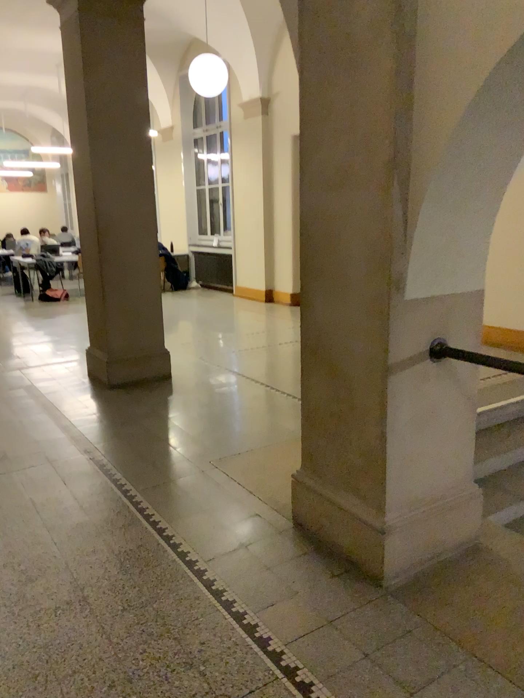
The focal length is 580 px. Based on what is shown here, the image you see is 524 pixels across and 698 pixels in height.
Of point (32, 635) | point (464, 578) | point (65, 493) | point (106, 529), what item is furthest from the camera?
point (65, 493)

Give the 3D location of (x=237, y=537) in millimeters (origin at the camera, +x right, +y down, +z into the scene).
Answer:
(-109, 910, 2686)

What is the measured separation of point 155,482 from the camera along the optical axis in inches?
128

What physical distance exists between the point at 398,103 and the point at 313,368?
1.11 metres

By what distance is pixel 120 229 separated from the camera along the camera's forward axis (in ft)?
16.2

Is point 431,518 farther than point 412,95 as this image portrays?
Yes

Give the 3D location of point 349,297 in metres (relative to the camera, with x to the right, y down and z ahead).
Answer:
(0.35, -0.17, 2.29)

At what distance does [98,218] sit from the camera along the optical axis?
4.85 metres

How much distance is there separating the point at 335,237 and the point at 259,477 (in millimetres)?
1591

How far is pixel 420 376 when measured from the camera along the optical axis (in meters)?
2.29

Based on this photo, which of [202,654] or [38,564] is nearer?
[202,654]

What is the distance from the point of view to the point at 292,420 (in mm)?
4254

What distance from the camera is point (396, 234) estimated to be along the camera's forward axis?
2072mm

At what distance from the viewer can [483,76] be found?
179 centimetres

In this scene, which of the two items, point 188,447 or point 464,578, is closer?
point 464,578

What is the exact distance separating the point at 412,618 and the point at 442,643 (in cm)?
15

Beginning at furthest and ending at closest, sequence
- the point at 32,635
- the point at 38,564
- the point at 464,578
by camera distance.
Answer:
the point at 38,564 > the point at 464,578 > the point at 32,635

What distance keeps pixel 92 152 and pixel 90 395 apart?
202 centimetres

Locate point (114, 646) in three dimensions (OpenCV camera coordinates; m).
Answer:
(-0.51, 1.06, 2.01)

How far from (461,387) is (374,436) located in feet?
1.37

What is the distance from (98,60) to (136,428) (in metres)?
2.95

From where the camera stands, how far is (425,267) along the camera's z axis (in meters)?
2.19

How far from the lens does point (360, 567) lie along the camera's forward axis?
2.40 metres
